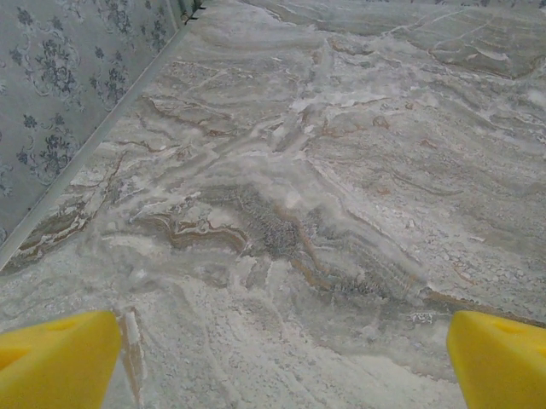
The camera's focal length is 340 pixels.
Say the depth of point x=11, y=296.
=> about 21.4 cm
Work out how far point x=254, y=32 is from the camera's viewpoint.
=> about 38.8 cm
Depth ordering question: point x=473, y=177 in front of point x=197, y=318 relative to the camera? Reply YES or NO.
=> NO
